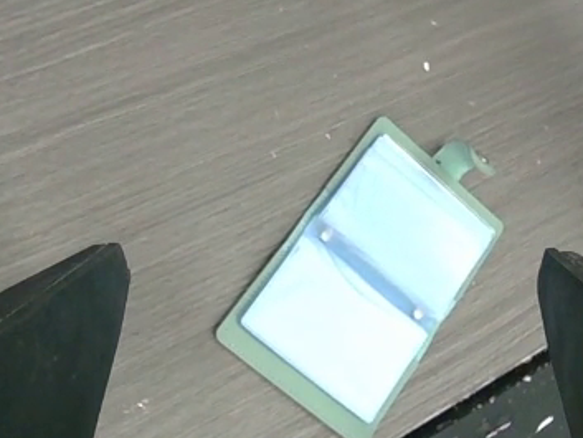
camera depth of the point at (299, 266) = 39 cm
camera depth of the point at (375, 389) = 40 cm
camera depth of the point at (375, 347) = 40 cm
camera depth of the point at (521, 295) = 44 cm
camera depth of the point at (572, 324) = 13 cm
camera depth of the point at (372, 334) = 40 cm
